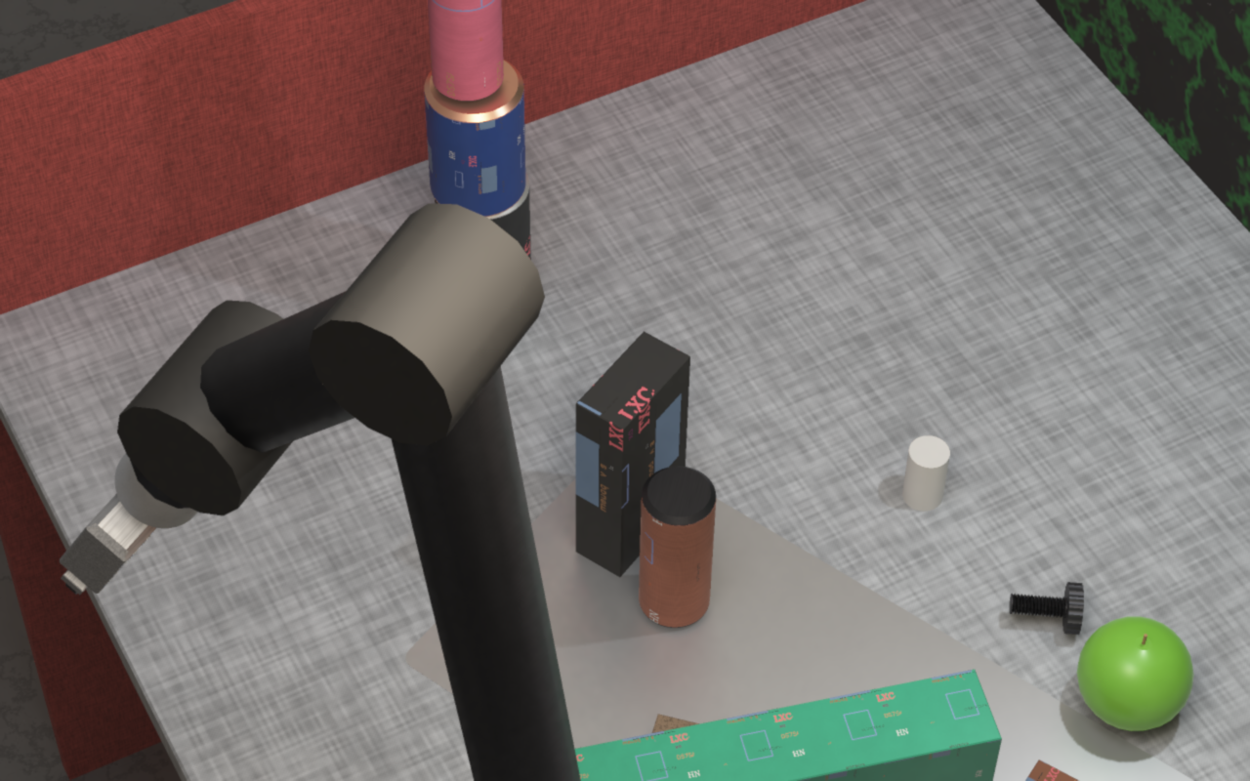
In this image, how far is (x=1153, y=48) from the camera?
2.327 meters

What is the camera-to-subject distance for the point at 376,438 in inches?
84.38

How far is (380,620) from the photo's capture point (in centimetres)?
203.3

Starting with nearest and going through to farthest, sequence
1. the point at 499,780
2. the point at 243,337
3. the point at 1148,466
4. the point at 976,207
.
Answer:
the point at 243,337 → the point at 499,780 → the point at 1148,466 → the point at 976,207

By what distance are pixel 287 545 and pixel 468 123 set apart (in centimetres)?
34.9

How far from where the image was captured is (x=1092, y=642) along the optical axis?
6.414ft

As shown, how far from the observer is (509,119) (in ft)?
6.651

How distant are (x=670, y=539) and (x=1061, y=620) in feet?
1.033

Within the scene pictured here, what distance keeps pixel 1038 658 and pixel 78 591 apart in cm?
78.7

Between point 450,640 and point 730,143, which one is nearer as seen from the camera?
point 450,640

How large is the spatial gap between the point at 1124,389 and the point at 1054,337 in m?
0.074

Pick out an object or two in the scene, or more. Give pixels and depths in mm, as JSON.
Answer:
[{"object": "bolt", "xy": [1054, 606], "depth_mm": 2019}, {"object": "can", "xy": [478, 146], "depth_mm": 2033}]

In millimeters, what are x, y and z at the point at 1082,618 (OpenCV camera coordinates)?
(335, 167, 2006)

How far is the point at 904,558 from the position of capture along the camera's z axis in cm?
207.5

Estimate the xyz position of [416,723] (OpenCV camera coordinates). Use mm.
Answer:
(-150, 240, 1975)

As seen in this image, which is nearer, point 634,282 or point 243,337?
point 243,337

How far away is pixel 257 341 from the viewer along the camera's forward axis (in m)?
1.337

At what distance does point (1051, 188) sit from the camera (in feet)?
7.633
